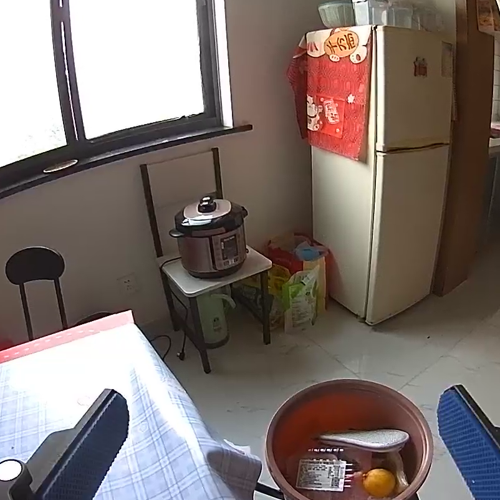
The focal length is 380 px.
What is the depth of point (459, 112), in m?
1.557
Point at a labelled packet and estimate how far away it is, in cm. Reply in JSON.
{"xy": [324, 472], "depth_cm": 55.7}
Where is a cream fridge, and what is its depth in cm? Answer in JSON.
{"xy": [400, 164], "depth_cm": 148.6}
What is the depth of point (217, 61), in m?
1.592
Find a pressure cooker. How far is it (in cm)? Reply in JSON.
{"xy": [214, 240], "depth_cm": 141.2}
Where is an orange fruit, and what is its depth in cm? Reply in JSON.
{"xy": [379, 481], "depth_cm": 53.5}
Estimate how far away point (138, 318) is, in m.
1.808
